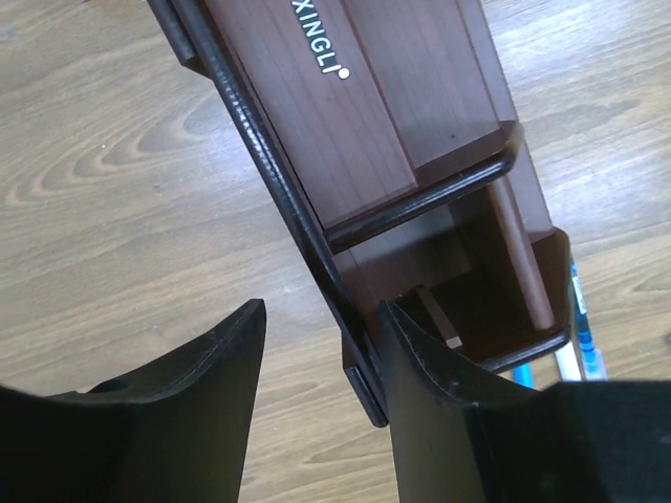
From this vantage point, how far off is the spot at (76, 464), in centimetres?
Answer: Somewhere near 4.8 cm.
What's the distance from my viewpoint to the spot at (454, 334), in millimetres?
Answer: Maybe 185 mm.
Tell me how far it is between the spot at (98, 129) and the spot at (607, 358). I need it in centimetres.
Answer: Estimated: 40.6 cm.
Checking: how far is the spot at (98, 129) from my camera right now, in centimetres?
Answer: Its depth is about 27.2 cm.
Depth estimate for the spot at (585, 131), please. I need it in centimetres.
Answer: About 26.4 cm from the camera.
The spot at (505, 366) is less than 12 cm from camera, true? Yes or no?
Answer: no
